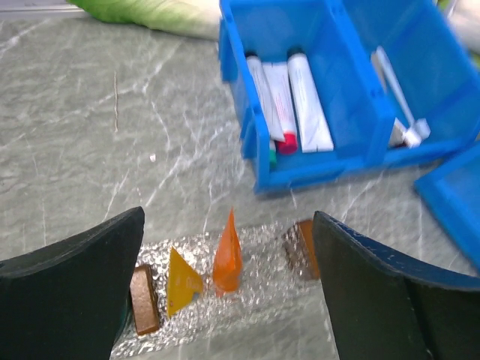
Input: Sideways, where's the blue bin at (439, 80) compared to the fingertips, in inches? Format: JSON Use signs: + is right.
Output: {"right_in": 11.3}
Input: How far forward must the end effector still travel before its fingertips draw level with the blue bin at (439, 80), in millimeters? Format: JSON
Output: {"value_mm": 296}
